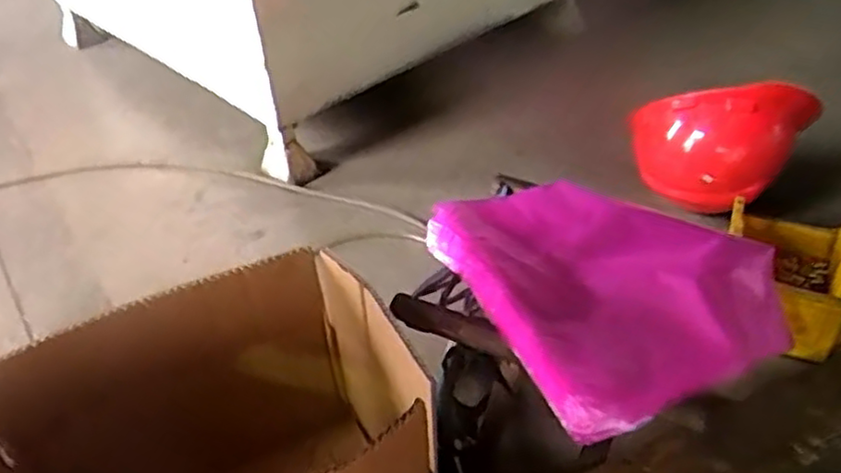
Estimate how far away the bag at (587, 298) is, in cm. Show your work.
Endpoints: (428, 248), (775, 251)
Real span ≈ 31.8 cm
Apparent span = √((775 - 428)² + (251 - 248)²) = 347 px
Focal length ≈ 710 px
Distance = focal length × real span / apparent span = 710 × 31.8 / 347 = 65.1 cm
